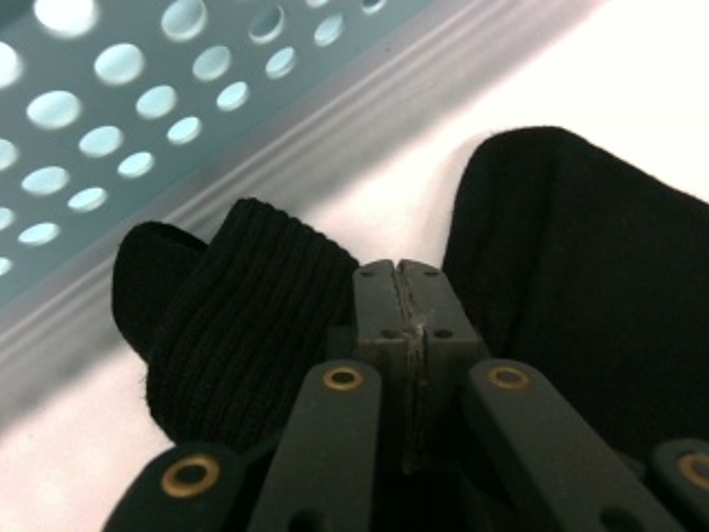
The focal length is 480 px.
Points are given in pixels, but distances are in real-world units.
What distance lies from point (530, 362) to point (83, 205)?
0.114 metres

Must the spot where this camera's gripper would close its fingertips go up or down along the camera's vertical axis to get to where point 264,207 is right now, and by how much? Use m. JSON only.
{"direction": "up", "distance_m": 0.021}

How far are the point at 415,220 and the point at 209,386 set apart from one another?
71 mm

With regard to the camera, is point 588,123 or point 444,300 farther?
point 588,123

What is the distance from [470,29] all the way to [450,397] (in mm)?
115

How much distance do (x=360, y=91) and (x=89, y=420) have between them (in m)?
0.121

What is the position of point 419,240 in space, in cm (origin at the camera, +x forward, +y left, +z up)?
(13.5, -1.8, 0.7)

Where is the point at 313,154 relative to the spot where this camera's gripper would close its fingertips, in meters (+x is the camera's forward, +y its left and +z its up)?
(0.027, 0.022, 0.040)

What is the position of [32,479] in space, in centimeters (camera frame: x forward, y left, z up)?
(13.2, 8.9, -5.9)

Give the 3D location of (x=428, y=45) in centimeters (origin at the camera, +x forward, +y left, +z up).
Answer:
(14.3, -2.2, 6.6)

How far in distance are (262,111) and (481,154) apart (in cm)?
6.3

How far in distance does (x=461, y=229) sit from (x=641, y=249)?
41mm

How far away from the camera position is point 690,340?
10.3cm

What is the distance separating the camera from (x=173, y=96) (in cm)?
10.9

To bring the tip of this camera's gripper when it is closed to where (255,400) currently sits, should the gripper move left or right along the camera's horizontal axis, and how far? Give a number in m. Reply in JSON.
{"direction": "left", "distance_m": 0.030}

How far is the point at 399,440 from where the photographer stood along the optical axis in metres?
0.078

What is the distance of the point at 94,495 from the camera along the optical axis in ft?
0.426

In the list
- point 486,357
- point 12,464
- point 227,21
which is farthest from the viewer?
point 12,464

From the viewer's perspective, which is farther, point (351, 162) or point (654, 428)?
point (351, 162)

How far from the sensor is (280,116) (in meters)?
0.143

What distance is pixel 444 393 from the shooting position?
0.077 meters

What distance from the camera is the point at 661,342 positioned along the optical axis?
103 mm

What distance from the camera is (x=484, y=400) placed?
65mm

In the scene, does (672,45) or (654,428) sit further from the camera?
(672,45)

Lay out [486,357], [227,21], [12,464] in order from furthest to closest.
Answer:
1. [12,464]
2. [227,21]
3. [486,357]

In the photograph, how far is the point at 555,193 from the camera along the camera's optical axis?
113 mm

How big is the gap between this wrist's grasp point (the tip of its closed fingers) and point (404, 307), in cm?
2.4
